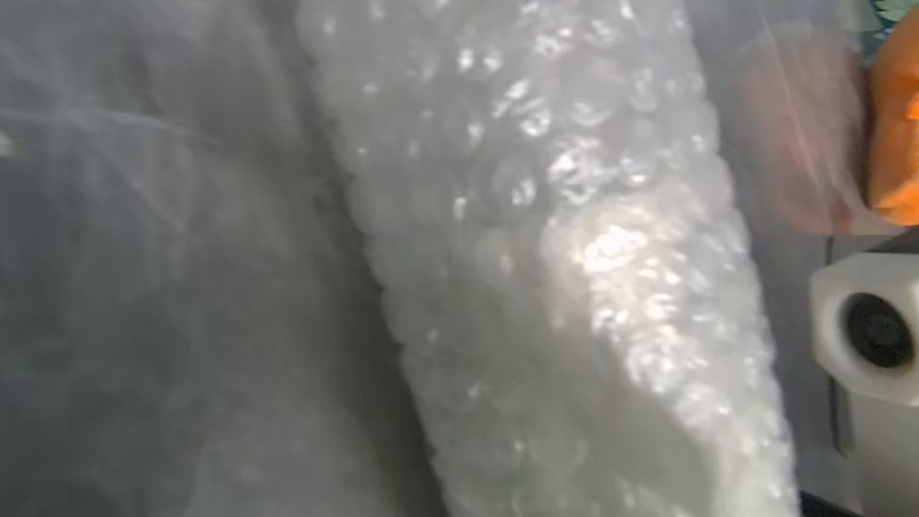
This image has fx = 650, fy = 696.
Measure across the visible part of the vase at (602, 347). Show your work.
Real span ≈ 6.6 cm
Edge pixels: (414, 401), (762, 302)
Span in the image = sqrt((762 - 414)^2 + (401 - 302)^2) = 362 px
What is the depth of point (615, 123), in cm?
10.3
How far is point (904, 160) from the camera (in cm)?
43.8
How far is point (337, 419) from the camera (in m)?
0.124
